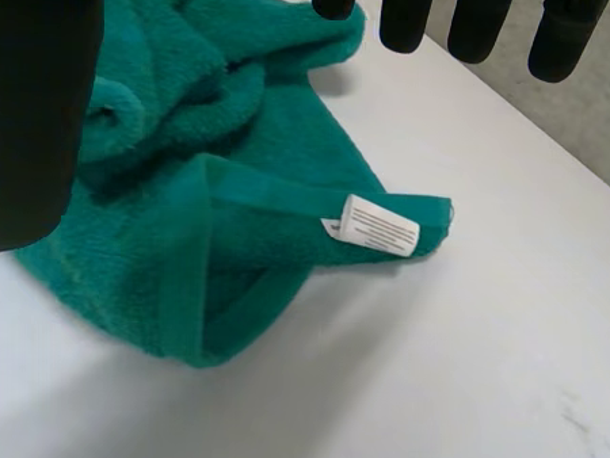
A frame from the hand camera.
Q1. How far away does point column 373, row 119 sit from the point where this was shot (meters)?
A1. 0.446 m from the camera.

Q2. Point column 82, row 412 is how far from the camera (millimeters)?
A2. Close to 193 mm.

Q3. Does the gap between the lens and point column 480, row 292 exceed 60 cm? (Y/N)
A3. N

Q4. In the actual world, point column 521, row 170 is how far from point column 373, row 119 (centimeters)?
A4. I'd say 17.3 cm.

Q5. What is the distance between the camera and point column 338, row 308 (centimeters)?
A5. 28.0 cm from the camera.

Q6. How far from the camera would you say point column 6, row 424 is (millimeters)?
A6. 181 mm or so.

